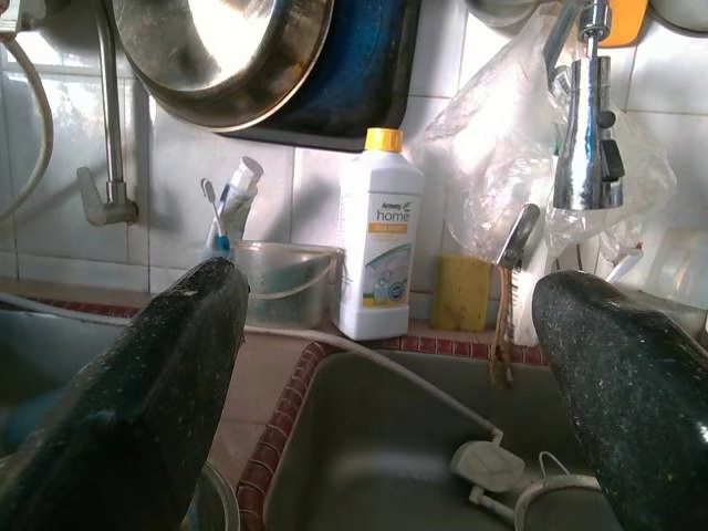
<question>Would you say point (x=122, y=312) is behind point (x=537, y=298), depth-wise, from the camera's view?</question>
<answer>yes</answer>
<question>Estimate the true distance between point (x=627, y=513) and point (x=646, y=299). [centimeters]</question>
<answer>about 52 centimetres</answer>
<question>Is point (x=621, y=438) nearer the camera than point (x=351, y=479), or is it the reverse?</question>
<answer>point (x=621, y=438)</answer>
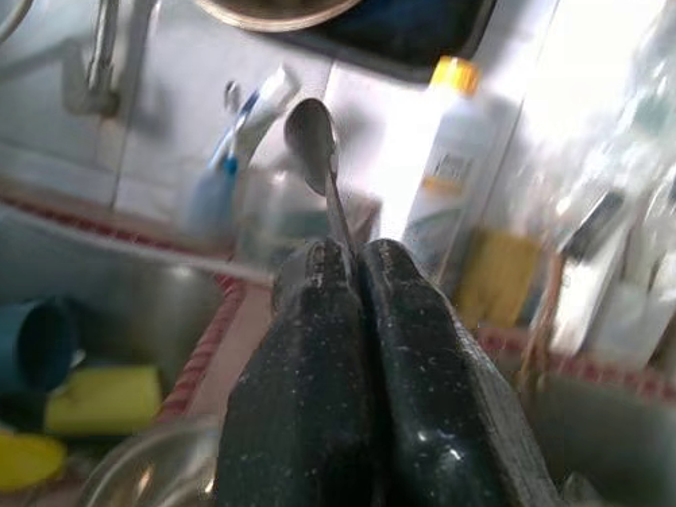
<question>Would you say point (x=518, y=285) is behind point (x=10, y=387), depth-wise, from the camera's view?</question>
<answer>yes</answer>
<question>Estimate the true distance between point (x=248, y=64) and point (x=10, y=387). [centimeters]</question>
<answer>about 37 centimetres</answer>
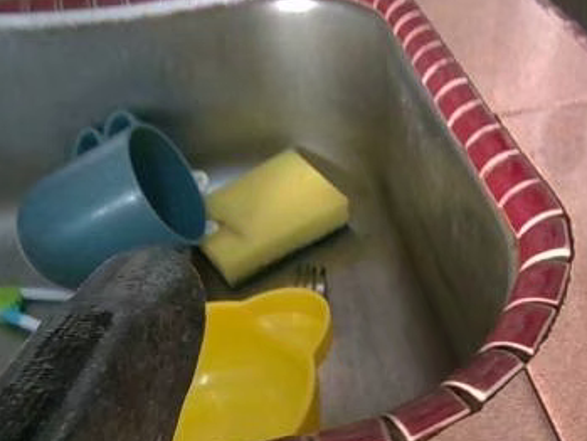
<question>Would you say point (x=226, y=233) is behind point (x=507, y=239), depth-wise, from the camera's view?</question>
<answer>yes</answer>
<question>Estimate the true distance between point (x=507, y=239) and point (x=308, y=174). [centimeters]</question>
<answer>about 24 centimetres</answer>
